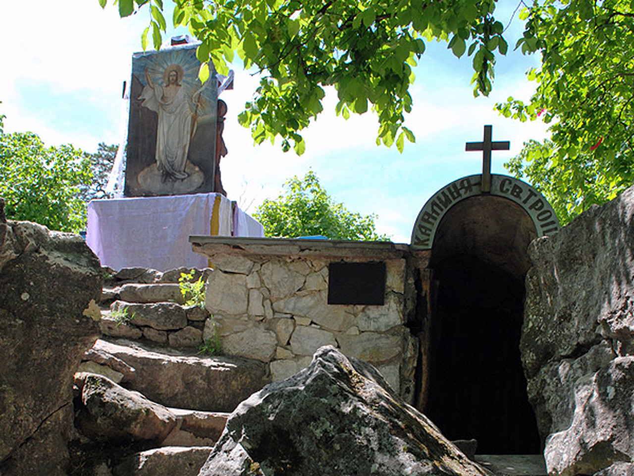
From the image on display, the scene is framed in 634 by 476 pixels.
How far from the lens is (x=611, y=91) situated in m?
6.86

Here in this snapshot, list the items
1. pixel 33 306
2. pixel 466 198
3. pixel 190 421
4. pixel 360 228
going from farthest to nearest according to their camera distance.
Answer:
pixel 360 228, pixel 466 198, pixel 190 421, pixel 33 306

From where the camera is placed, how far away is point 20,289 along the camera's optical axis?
10.8 feet

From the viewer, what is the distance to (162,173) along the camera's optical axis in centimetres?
1095

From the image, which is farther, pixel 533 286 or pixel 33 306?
pixel 533 286

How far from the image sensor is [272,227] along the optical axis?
19406 mm

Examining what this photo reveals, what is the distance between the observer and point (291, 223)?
19.2 metres

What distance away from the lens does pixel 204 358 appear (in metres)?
5.32

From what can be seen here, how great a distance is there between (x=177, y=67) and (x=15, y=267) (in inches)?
338

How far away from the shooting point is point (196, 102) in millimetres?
11070

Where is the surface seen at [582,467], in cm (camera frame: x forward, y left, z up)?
(263, -117, -101)

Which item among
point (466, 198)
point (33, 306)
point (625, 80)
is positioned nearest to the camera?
point (33, 306)

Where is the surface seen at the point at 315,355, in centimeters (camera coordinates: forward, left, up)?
(252, 1, -50)

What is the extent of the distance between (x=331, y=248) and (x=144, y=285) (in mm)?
2112

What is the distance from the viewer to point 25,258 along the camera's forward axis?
3.31 metres

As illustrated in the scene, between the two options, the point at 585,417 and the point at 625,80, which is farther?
the point at 625,80

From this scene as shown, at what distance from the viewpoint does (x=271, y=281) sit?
5.82 metres

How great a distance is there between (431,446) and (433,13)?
2441mm

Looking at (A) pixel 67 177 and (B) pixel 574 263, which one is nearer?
(B) pixel 574 263

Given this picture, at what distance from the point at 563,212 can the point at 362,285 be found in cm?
649

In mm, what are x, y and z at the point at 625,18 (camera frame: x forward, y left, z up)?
(5934, -3060, 2175)

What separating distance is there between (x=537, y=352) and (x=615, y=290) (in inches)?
41.5

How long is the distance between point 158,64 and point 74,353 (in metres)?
8.85
